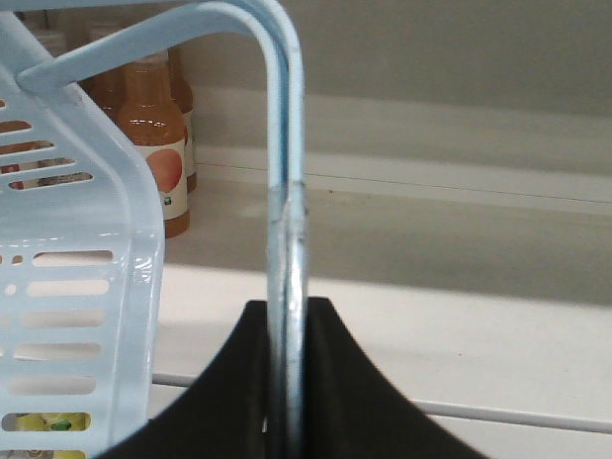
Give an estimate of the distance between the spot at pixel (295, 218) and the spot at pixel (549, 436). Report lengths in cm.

Approximately 32 cm.

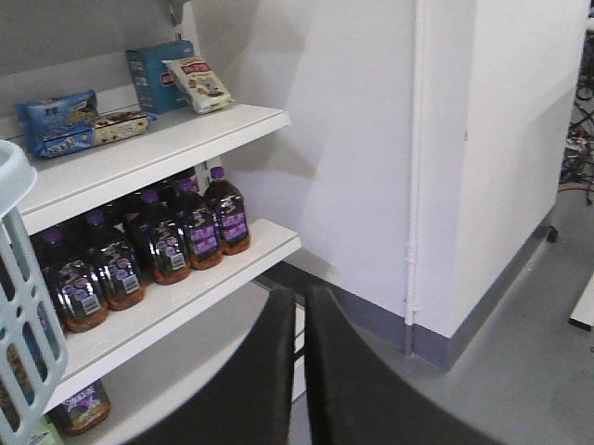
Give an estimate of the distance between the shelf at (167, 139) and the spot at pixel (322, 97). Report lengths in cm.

Approximately 43 cm.

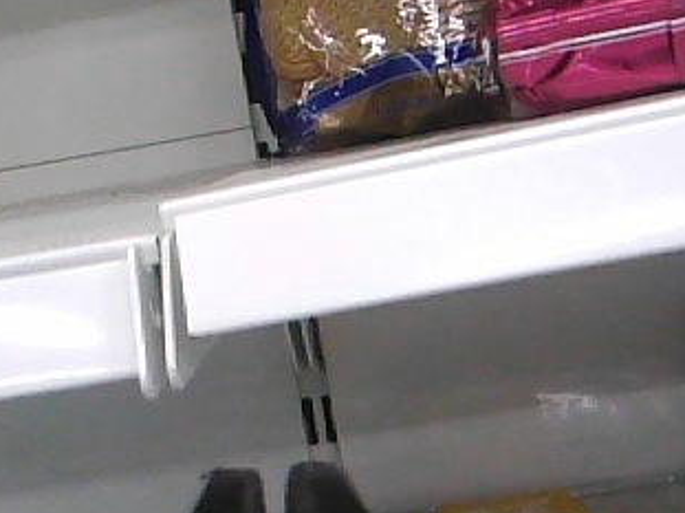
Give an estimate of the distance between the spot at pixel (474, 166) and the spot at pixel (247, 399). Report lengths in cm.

Approximately 40 cm.

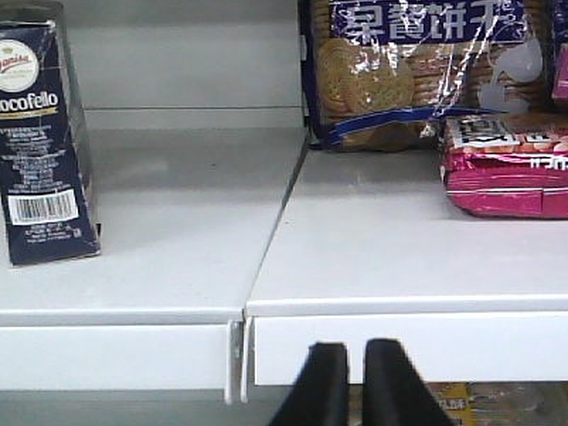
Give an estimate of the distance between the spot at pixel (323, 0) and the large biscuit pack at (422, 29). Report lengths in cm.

Approximately 8 cm.

